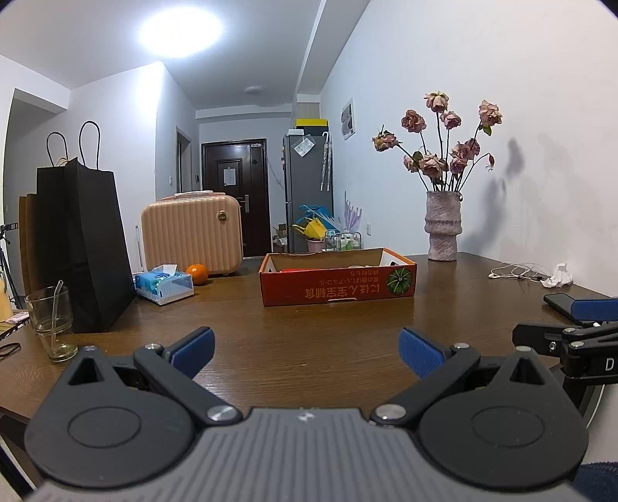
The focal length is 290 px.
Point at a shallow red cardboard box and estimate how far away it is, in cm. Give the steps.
Position in the image: (316, 277)
Edges: (260, 280), (416, 272)
Apparent size = sqrt((416 - 260)**2 + (280 - 272)**2) = 156 px
Physical size ~ 32.4 cm
Depth = focal length * physical size / apparent size = 290 * 32.4 / 156 = 60.2 cm
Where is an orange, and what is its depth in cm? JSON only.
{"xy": [200, 272], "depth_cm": 74.3}
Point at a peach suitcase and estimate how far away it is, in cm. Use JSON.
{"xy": [183, 232], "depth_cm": 78.5}
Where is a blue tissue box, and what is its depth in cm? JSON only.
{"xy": [162, 288], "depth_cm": 58.4}
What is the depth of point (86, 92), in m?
2.263
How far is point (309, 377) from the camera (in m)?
0.327
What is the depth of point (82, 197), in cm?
39.6
